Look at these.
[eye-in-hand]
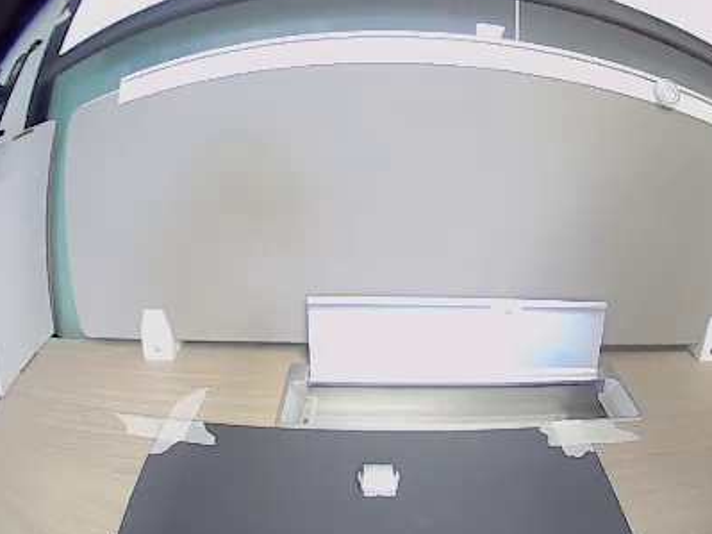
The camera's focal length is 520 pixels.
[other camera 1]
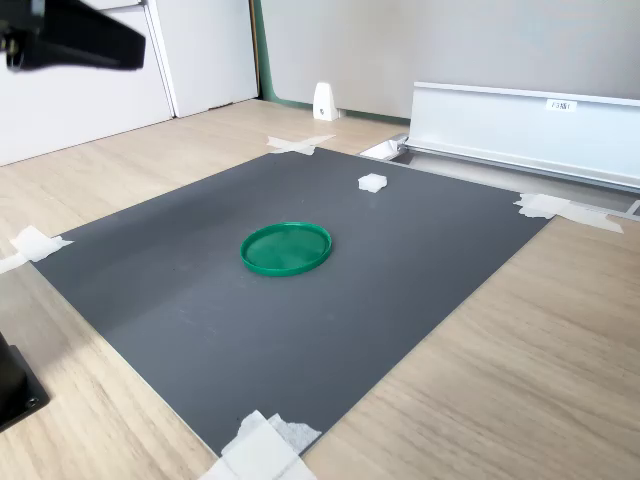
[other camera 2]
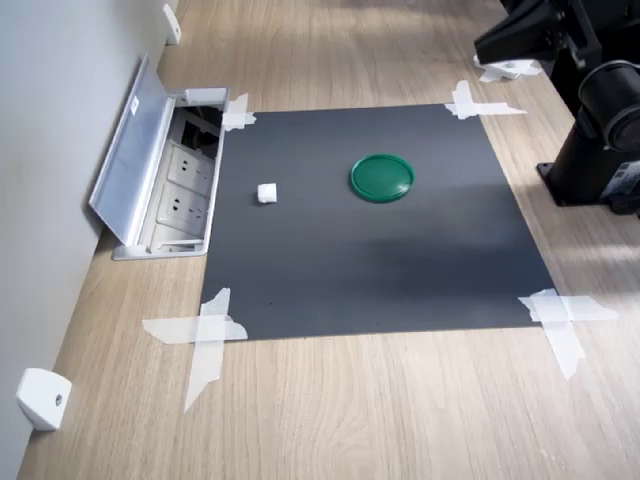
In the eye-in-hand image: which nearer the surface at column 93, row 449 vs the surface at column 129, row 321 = the surface at column 93, row 449
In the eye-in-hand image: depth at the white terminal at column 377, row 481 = 35 centimeters
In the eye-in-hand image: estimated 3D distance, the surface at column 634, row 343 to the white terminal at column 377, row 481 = 35 centimeters
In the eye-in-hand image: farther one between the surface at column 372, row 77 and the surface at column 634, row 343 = the surface at column 634, row 343
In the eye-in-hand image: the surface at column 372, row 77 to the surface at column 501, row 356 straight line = 31 centimeters
